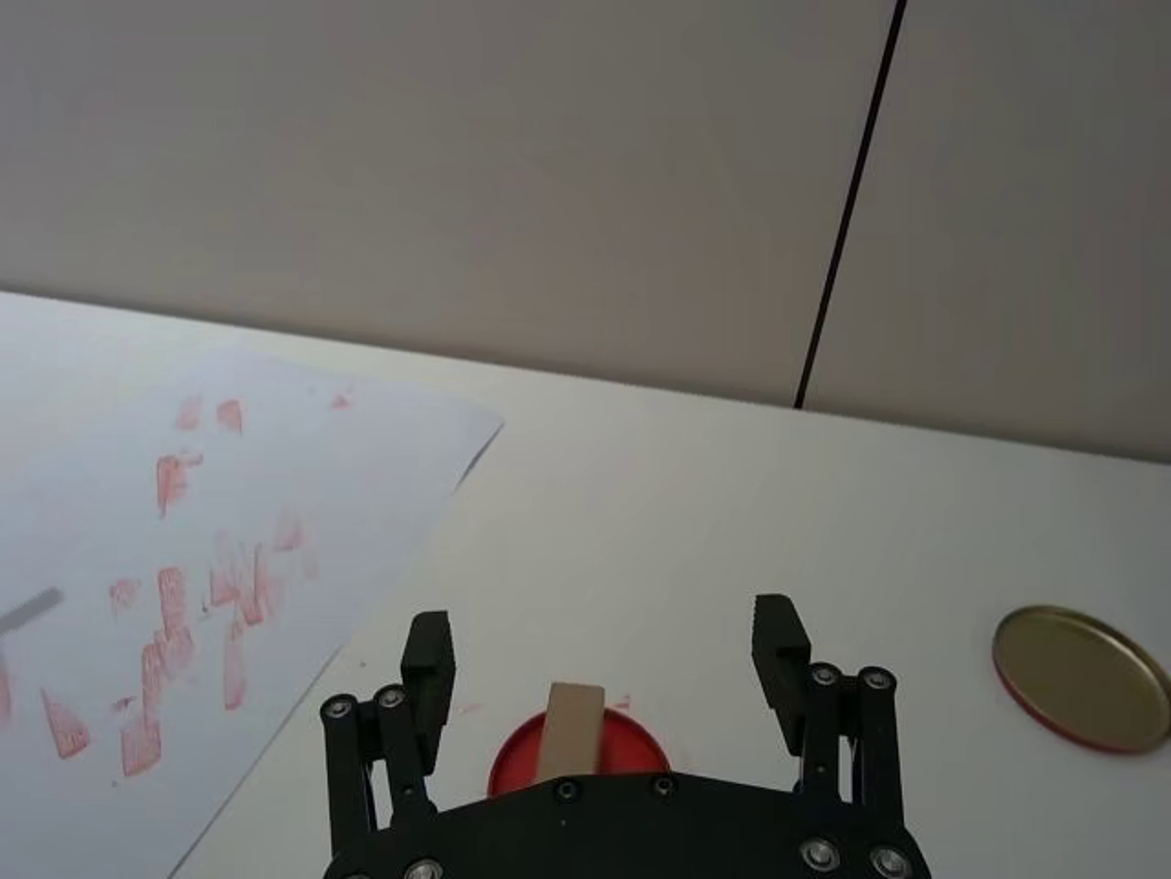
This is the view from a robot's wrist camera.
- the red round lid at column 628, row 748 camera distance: 254 mm.
